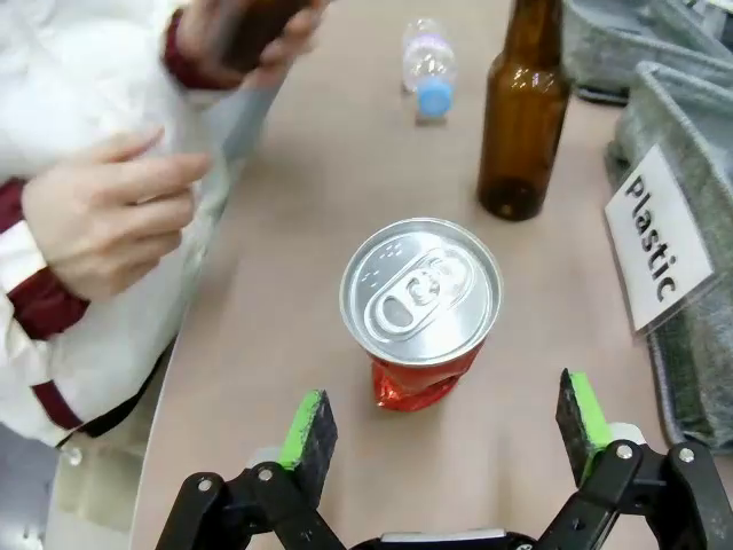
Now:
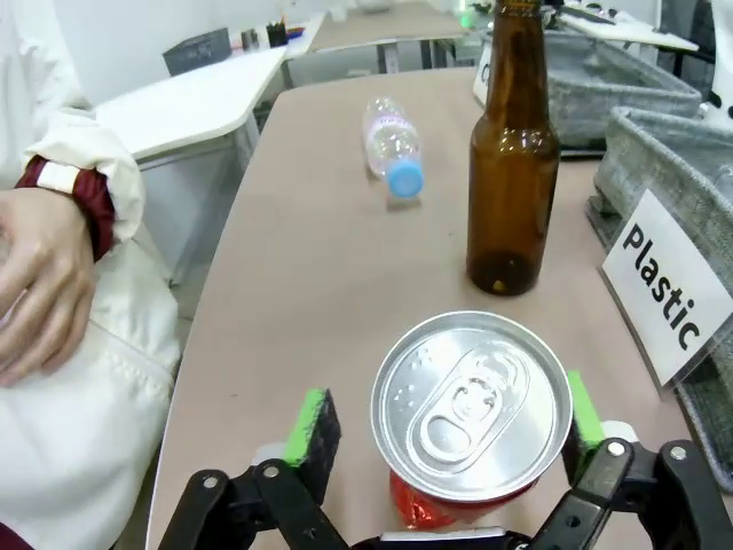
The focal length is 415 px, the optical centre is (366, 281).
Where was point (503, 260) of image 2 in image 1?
[512, 186]
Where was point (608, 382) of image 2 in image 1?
[587, 314]
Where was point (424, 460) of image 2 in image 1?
[375, 329]
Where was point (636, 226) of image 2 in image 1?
[639, 177]
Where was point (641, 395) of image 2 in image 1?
[617, 337]
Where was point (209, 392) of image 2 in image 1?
[231, 273]
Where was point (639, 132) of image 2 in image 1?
[657, 89]
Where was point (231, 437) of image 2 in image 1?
[246, 312]
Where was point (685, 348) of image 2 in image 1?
[661, 300]
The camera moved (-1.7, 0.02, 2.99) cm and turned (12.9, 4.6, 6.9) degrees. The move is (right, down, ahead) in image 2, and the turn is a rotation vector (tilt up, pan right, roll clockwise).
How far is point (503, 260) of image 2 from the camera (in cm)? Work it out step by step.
Same point in image 1: (512, 186)
Lens distortion: too large to triangulate
Estimated depth ≈ 25.5 cm
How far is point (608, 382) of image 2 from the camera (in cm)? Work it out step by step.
Same point in image 1: (587, 314)
Lens distortion: too large to triangulate
Estimated depth ≈ 21.8 cm
